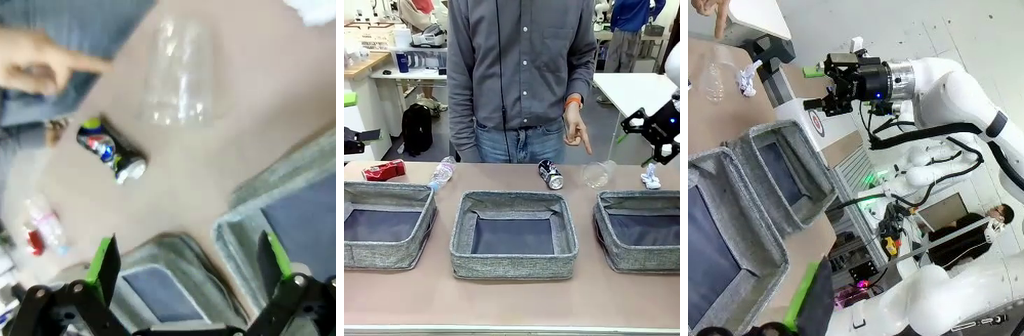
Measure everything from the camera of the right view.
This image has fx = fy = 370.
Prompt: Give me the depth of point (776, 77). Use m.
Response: about 1.89 m

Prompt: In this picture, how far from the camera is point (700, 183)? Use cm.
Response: about 57 cm

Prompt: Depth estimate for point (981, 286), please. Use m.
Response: about 0.77 m

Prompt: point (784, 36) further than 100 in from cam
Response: no

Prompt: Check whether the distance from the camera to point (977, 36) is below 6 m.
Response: yes

